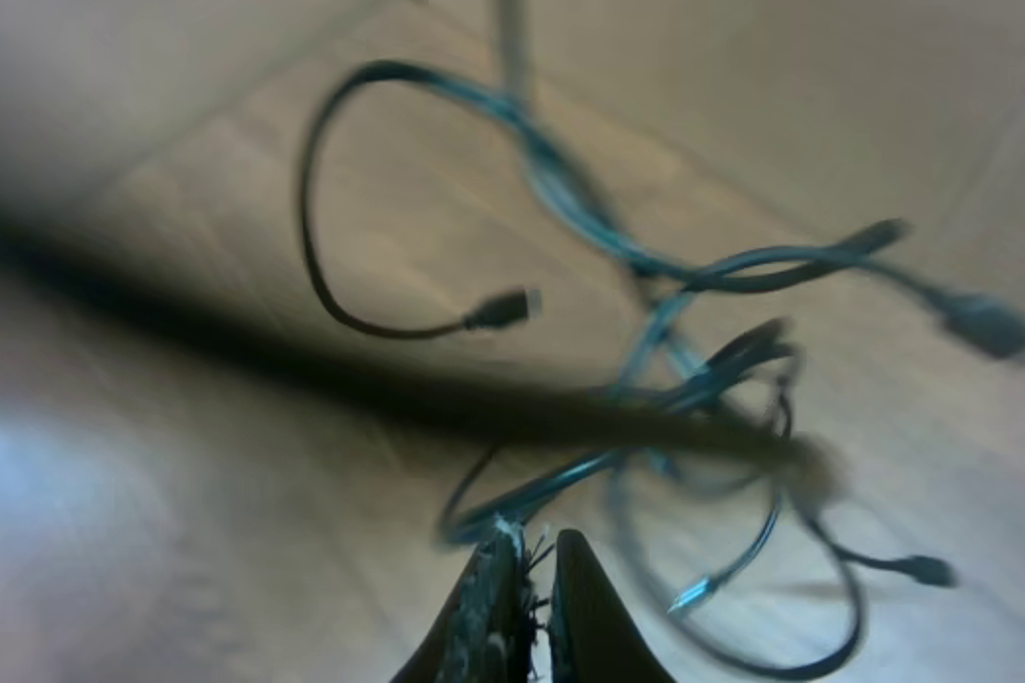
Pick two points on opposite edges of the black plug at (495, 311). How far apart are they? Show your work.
Actual size ≈ 6.8 cm
Endpoints: (463, 323), (537, 298)
Size in pixels = √((537 − 463)² + (323 − 298)²) = 78 px
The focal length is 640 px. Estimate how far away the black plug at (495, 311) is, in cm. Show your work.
Distance = focal length × actual size / size in pixels = 640 × 6.8 / 78 = 55.8 cm
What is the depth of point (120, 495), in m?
0.525
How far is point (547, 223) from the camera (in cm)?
59.9
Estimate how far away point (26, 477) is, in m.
0.551
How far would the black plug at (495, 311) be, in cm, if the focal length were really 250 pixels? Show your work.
Distance = focal length × actual size / size in pixels = 250 × 6.8 / 78 = 21.8 cm
